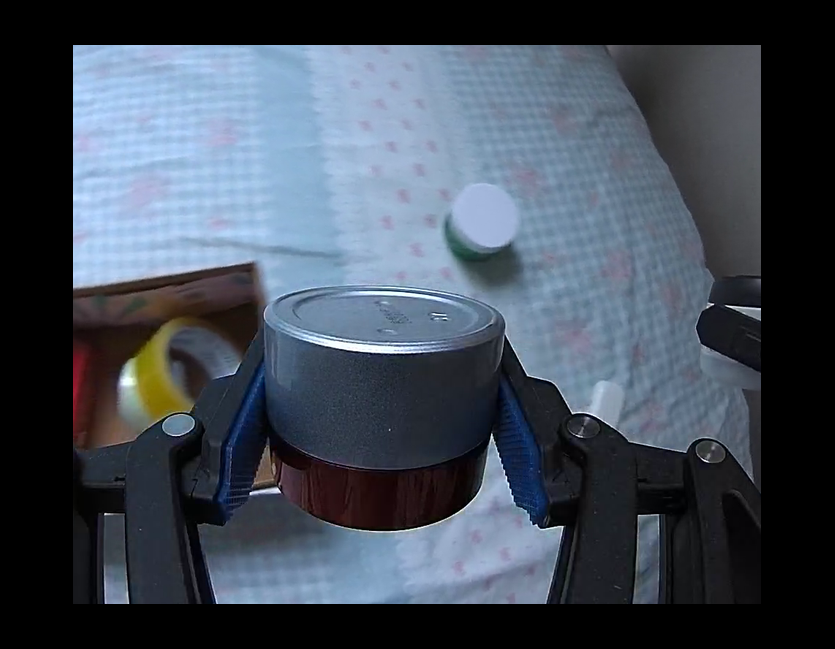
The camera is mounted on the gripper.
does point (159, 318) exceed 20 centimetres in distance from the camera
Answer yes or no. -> Yes
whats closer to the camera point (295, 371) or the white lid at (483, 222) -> Point (295, 371)
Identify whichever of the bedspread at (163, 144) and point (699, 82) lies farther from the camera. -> Point (699, 82)
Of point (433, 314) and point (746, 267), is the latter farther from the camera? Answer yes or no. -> Yes
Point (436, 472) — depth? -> 10 centimetres
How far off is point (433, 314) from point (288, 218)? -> 39 centimetres
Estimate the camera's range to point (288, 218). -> 46 centimetres
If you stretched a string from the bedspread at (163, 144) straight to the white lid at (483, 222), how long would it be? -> 38 centimetres
